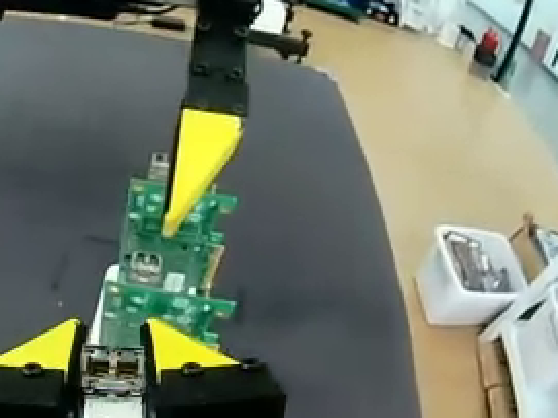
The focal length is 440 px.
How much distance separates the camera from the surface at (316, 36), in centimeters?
309
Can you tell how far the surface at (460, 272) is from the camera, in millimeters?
1412
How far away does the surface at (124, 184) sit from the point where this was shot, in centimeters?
44
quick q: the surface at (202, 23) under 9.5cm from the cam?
no
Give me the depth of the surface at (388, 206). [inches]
74
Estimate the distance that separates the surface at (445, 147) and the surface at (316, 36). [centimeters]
133
